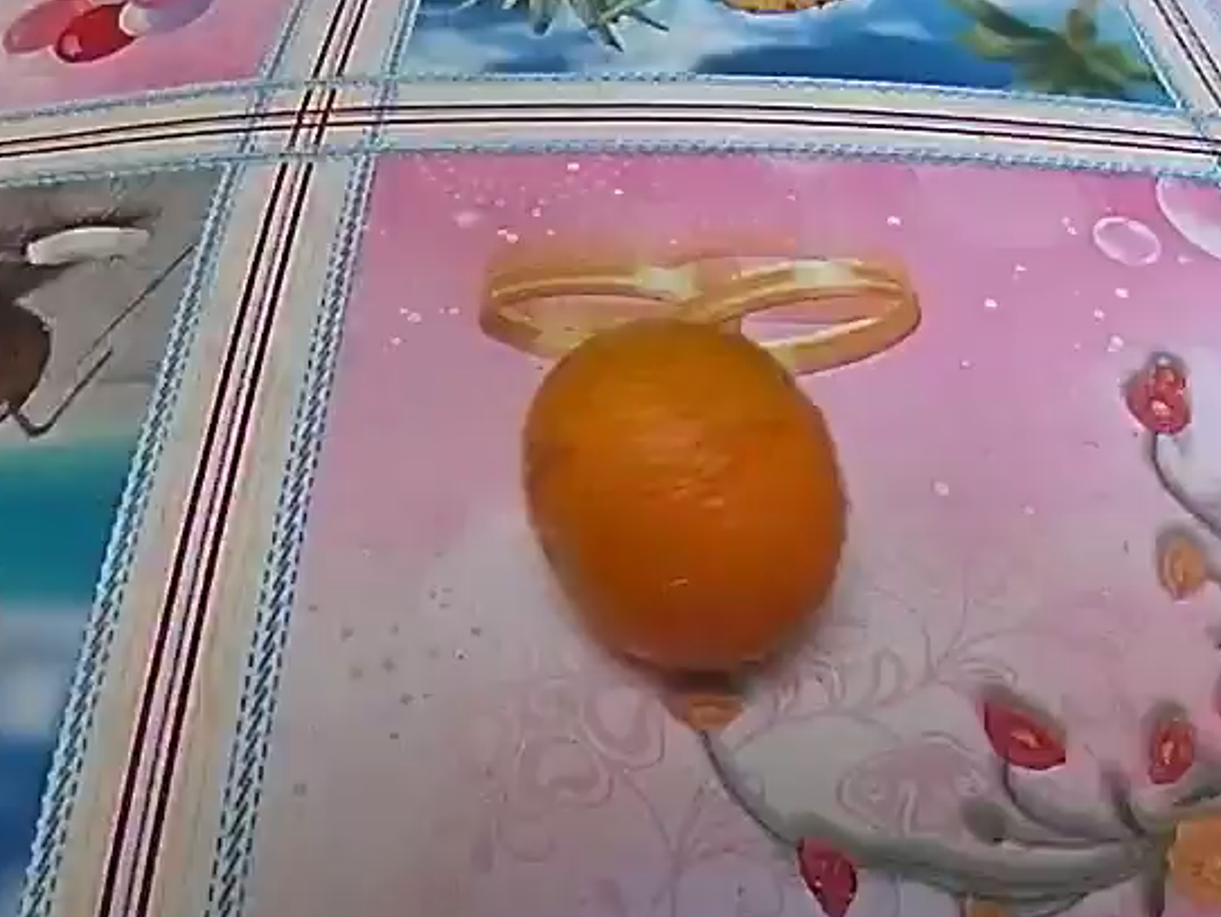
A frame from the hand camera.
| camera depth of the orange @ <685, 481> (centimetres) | 12.1 |
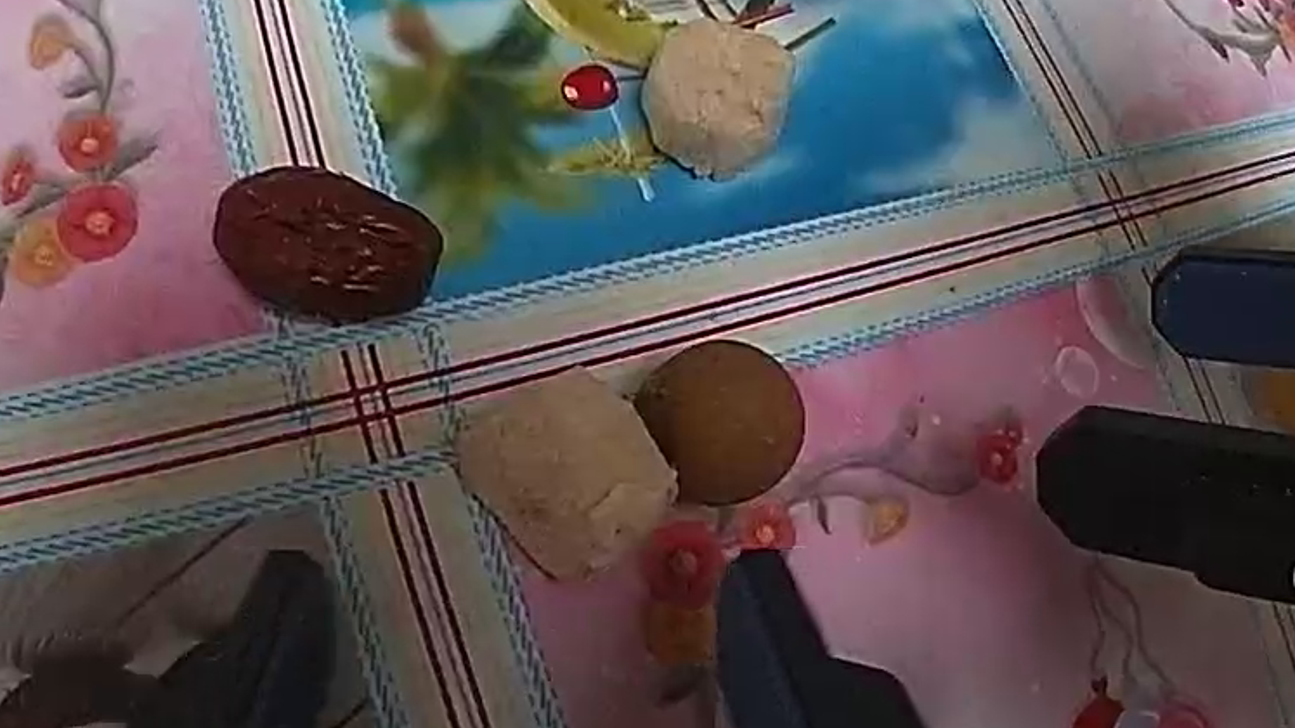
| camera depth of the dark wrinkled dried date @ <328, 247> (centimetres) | 13.4 |
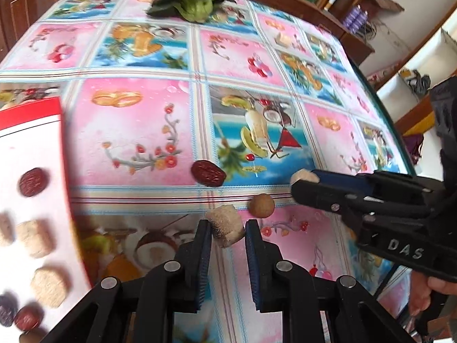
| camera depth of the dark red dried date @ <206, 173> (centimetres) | 17.0 |
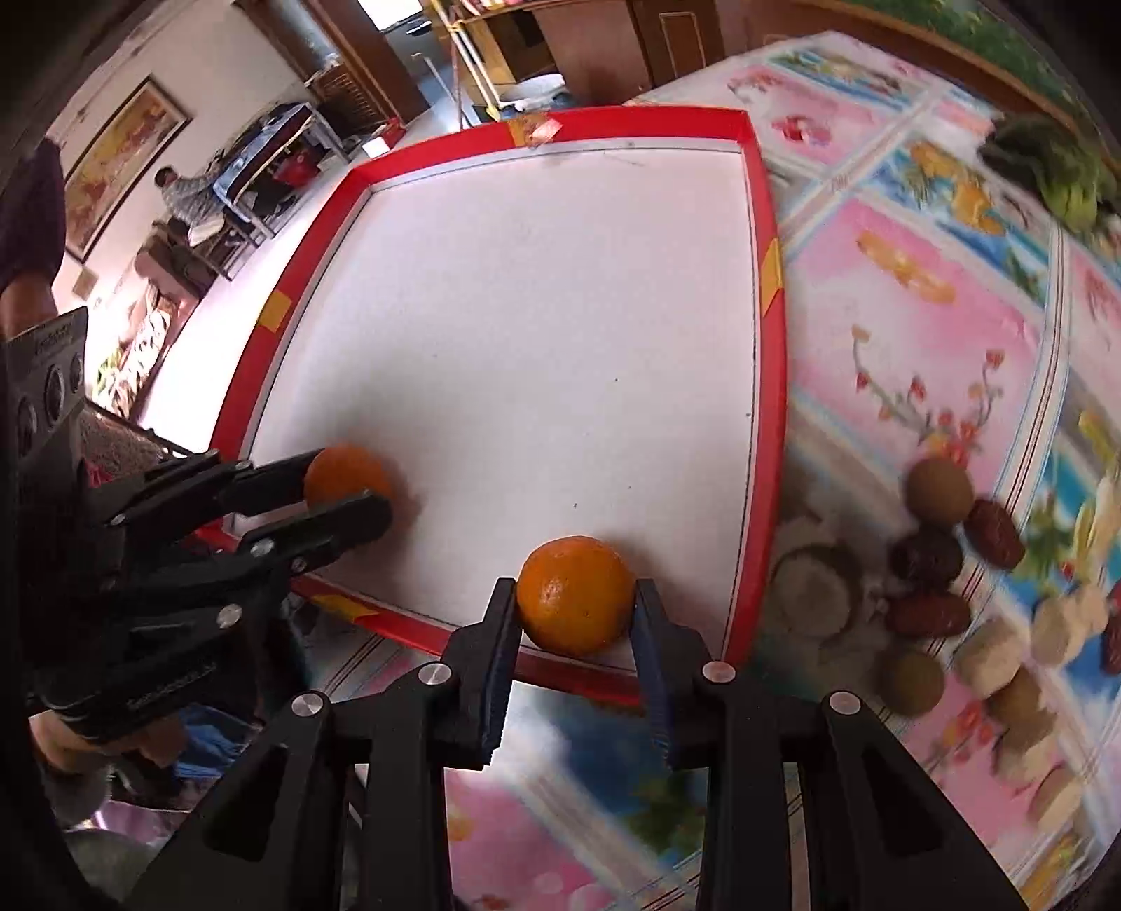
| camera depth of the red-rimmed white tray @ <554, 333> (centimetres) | 16.5 |
